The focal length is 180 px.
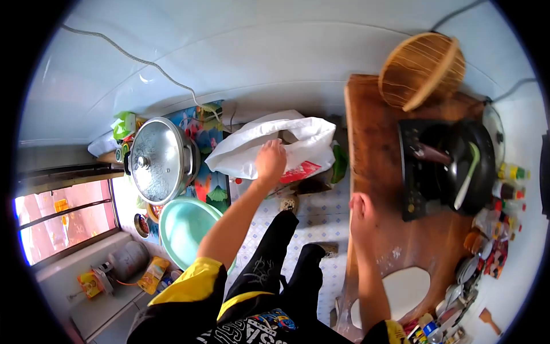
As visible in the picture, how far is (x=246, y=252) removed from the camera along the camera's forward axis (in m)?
1.25

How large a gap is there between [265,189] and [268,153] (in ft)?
0.33

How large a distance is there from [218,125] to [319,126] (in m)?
0.41

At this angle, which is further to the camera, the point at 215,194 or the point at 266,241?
the point at 266,241

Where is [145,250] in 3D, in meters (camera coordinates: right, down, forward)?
(-1.547, 0.823, 1.358)

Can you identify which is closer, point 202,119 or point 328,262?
point 202,119

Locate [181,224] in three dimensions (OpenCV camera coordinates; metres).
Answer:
(-0.471, 0.219, 0.676)

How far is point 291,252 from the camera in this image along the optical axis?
3.985ft

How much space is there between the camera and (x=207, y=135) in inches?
26.11

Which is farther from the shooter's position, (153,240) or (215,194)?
(153,240)

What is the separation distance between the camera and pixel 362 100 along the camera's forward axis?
1.411 ft

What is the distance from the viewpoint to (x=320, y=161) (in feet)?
1.98

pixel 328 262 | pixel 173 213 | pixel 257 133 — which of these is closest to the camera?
pixel 257 133

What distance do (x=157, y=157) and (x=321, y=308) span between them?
5.566ft

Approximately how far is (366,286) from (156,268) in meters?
1.83

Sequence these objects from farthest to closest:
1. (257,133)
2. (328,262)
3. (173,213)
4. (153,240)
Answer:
(328,262), (153,240), (173,213), (257,133)

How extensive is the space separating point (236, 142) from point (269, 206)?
73.7cm

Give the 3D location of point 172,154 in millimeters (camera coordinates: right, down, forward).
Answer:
(-360, -68, 476)

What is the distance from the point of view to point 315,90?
2.590ft

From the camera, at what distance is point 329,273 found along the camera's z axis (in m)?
1.19

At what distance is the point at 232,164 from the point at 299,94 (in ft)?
1.58

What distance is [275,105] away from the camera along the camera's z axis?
86.0 centimetres

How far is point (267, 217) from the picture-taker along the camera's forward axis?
1.21m
